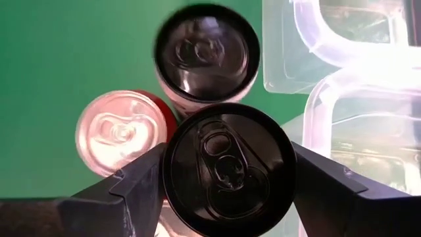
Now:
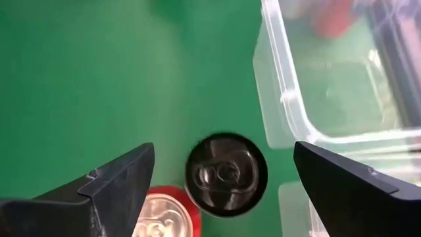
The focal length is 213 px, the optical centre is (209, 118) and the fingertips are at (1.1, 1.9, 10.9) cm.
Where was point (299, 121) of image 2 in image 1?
[310, 23]
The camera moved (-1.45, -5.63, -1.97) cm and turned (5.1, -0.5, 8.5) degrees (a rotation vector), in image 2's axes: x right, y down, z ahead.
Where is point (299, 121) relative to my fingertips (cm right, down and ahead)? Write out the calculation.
In image 1: (310, 23)
Lens distortion: small
With the camera's turn undone = (310, 23) rotated by (-5.1, 0.5, -8.5) degrees = (295, 31)
Shift in y = 31 - 121 = -90 px
Pixels from centre = 31 - 118 = -87 px
Depth = (focal length * move down - pixels from centre * move ahead) / shift = (213 * (-5.63) - (-87) * (-1.97)) / (-90) = (-1199.19 - 171.39) / (-90) = -1370.58 / (-90) = 15.2 cm
Right of the camera = (x - centre x) * depth / focal length = (299 - 209) * 15.2 / 213 = 6.4 cm
Down from the camera = (y - centre y) * depth / focal length = (121 - 118) * 15.2 / 213 = 0.2 cm
From the fingertips = (right, down, depth) - fingertips = (6.4, 0.2, 15.2) - (1.1, 1.9, 10.9) = (5.3, -1.7, 4.3) cm
Between the fingers? no
